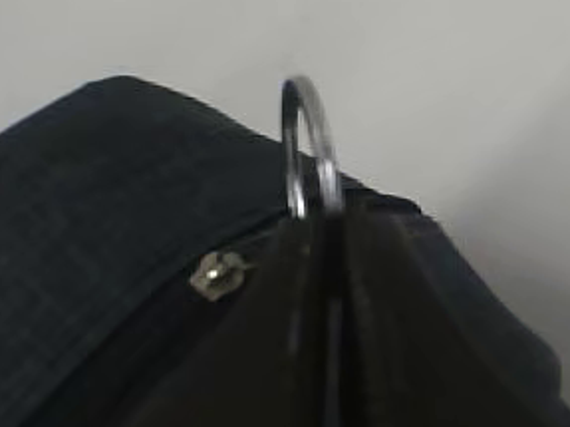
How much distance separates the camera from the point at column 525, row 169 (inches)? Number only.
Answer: 14.5
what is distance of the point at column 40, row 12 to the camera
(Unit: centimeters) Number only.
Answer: 50.0
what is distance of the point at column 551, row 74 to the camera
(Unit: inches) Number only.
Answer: 15.1
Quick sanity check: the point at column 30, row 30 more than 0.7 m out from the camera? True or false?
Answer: false
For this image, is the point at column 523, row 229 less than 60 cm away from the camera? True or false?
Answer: true
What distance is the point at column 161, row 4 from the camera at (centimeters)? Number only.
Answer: 47.4
